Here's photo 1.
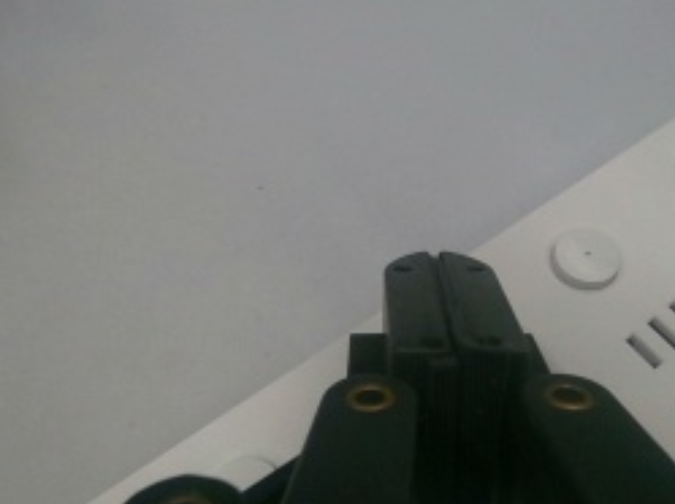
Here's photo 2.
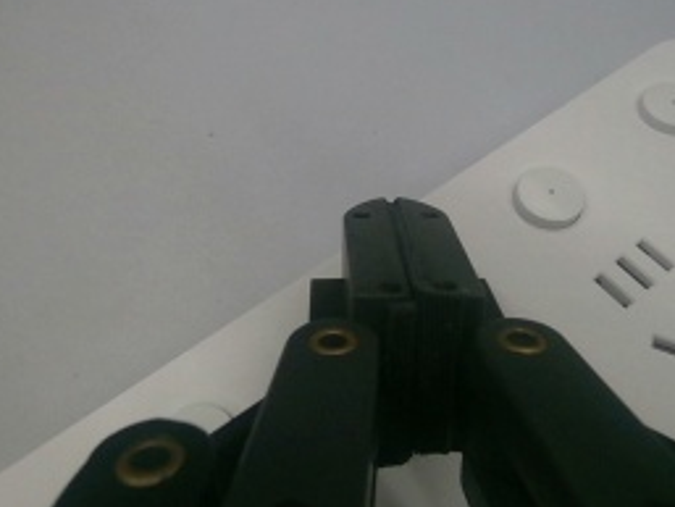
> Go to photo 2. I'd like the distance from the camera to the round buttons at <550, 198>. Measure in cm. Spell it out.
Twelve centimetres
